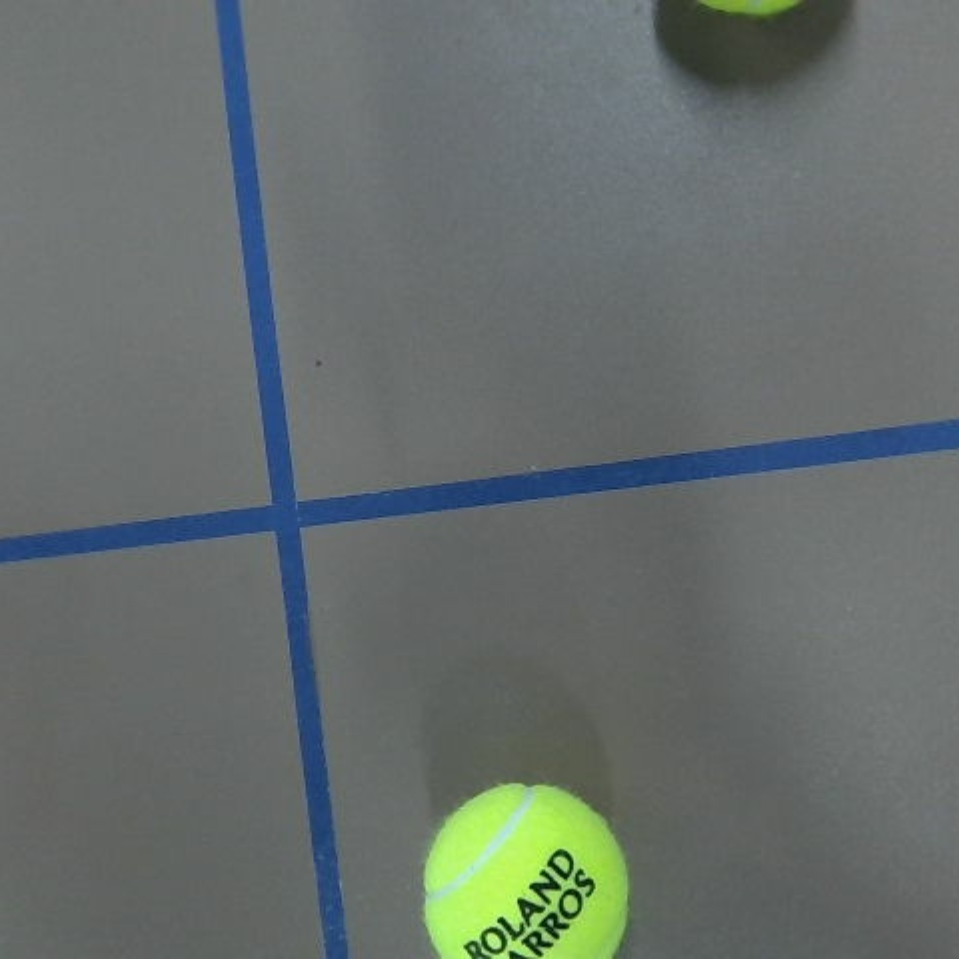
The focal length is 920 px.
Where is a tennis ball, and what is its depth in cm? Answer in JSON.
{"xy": [526, 868], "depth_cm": 28.8}
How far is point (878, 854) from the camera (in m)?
0.328
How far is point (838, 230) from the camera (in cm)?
32.4
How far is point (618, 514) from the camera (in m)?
0.340
